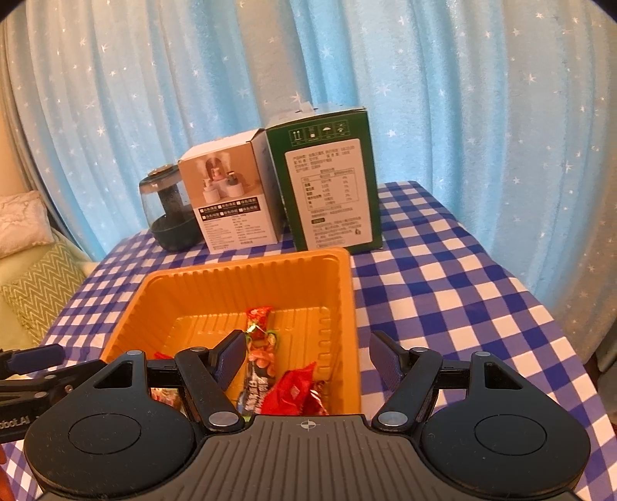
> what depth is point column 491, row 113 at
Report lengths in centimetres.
49.4 cm
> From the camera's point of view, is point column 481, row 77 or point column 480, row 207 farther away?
point column 480, row 207
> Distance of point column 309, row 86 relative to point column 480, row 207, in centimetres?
51.9 cm
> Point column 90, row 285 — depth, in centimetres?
53.0 cm
